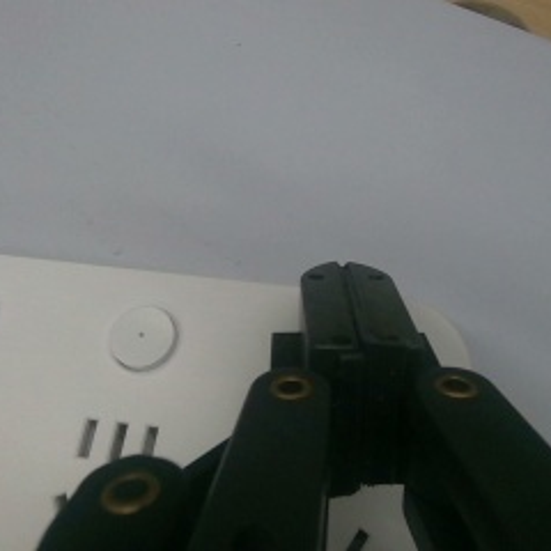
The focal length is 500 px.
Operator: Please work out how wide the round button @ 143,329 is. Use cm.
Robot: 1.4
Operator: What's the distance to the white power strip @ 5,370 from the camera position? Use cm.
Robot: 10.5
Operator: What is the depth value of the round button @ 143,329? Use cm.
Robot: 10.8
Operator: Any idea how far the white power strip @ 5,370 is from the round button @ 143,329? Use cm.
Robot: 3.0
